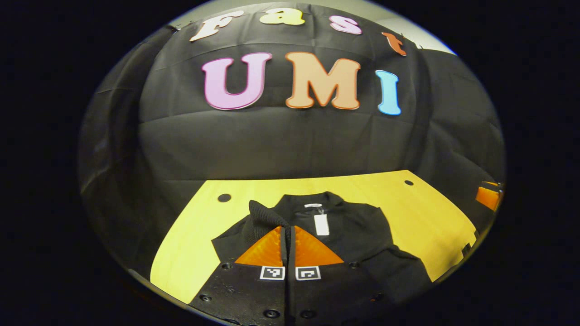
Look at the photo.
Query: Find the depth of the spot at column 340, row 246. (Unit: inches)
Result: approx. 10.1 in
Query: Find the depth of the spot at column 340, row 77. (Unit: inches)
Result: approx. 18.0 in
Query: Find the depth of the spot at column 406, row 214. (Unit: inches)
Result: approx. 12.9 in
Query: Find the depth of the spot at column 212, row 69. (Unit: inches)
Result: approx. 15.9 in
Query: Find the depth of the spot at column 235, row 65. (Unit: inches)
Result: approx. 16.3 in
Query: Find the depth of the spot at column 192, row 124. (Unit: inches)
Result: approx. 18.6 in
